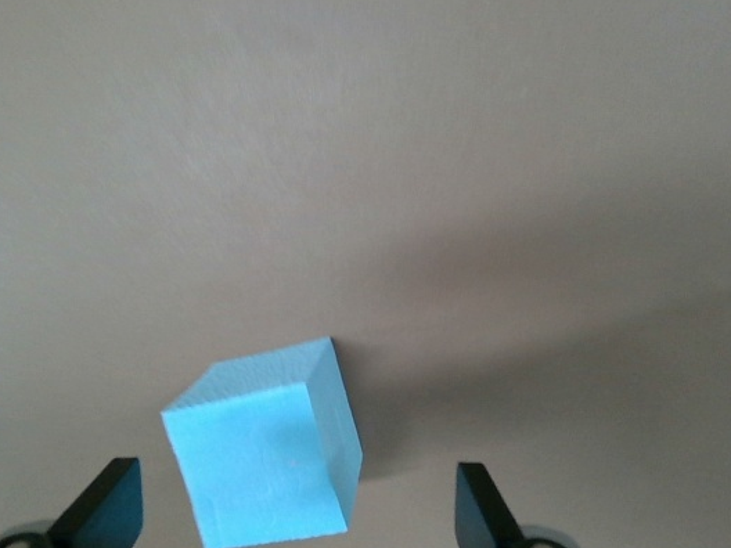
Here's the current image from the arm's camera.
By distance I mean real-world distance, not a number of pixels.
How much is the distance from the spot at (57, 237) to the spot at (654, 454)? About 30.3 centimeters
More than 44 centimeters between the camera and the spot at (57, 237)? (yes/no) No
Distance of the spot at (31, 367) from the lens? About 27.0 centimeters
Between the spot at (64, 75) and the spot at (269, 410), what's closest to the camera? The spot at (269, 410)
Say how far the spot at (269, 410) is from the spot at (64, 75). About 18.5 centimeters
